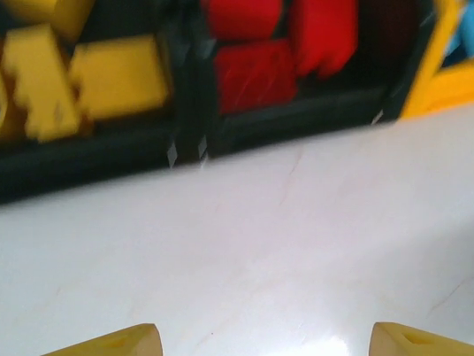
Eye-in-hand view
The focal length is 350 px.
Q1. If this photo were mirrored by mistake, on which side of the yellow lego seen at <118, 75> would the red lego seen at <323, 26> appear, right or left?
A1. left

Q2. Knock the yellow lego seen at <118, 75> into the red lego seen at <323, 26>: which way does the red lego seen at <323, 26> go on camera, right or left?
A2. right

